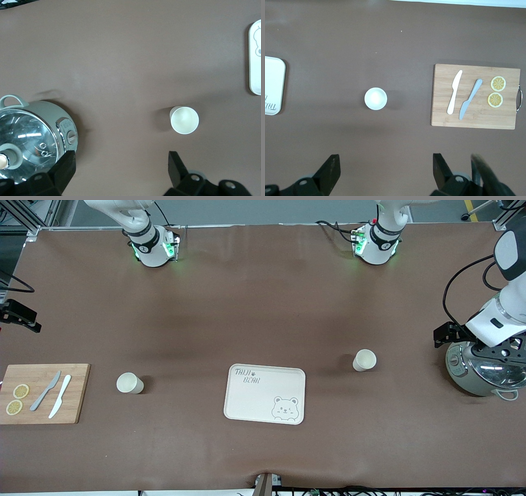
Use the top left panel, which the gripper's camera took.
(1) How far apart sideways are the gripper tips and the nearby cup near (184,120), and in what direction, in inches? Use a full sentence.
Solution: The side-to-side move that centers the gripper on the nearby cup near (184,120) is 6.4 inches right.
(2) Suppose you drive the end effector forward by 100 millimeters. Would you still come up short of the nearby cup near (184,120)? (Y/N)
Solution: Y.
